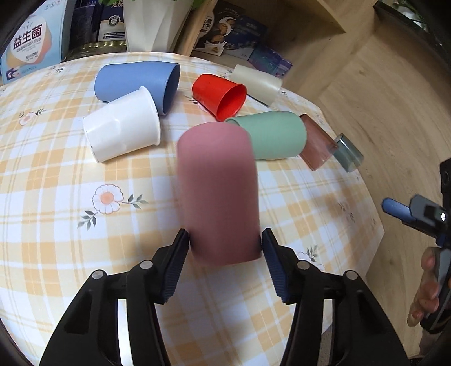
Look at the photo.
Operator: The pink cup at pixel (x=216, y=169) and the red cup at pixel (x=232, y=99): which one is nearer to the camera?
Robot: pink cup
Operator: Would you say the pink cup at pixel (x=216, y=169) is wider than 100 millimetres?
Robot: No.
Operator: I'd like the distance from the camera to the white plastic cup at pixel (x=124, y=126). Answer in mm. Digits only.
Robot: 121
